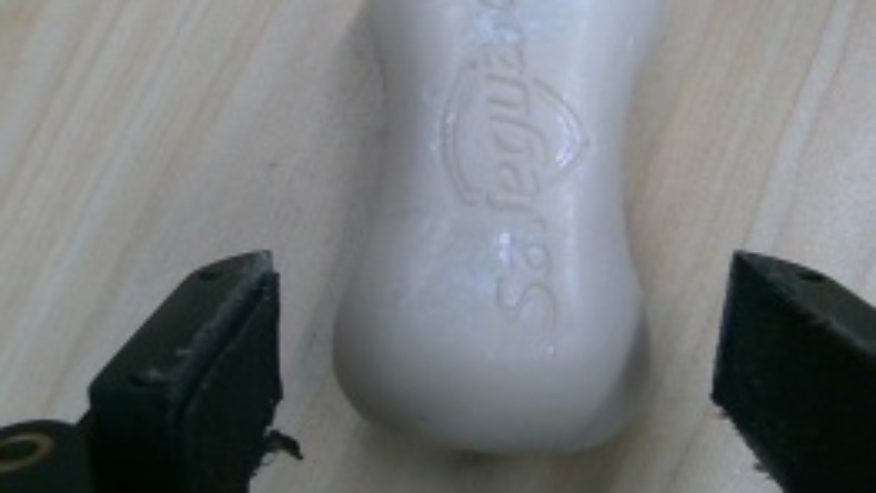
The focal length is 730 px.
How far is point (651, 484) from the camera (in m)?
0.130
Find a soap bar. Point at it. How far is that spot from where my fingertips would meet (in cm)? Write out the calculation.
Where the fingertips would meet: pixel (498, 304), depth ≈ 11.4 cm
Soap bar: pixel (497, 171), depth ≈ 11.0 cm
Forward = object depth - fingertip depth = 11.0 - 11.4 = -0.4 cm
Right of the fingertips ≈ 0.0 cm
Down from the fingertips ≈ -2.0 cm
Straight-line distance = sqrt(forward^2 + right^2 + down^2) = sqrt((-0.4)^2 + 0.0^2 + (-2.0)^2) = 2.0 cm
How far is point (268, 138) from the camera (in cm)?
14.6
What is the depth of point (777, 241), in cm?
13.6
